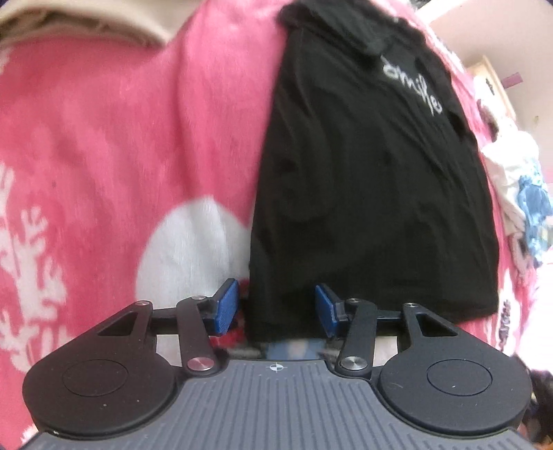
Estimate the camera's range to the spot at pixel (388, 323). 8.4 centimetres.
Work out how far the pink floral blanket at (131, 138) is from the camera's viewpoint. 13.0 centimetres.
Is the spot at pixel (158, 57) located more distant from the camera compared to the black T-shirt at (373, 187)? No.
Please report the distance between the lens and the spot at pixel (488, 300). 29.6 centimetres.
Less than 7 centimetres between the lens and the spot at pixel (182, 26)? No.
Quick one: the spot at pixel (282, 237) nearer the lens than the spot at pixel (162, 237)? No.
I want to know how far the spot at pixel (346, 58) is from the camera. 23.0 centimetres.
Say how far the spot at pixel (158, 57) is from the black T-shirt at (373, 187). 19.8 centimetres.
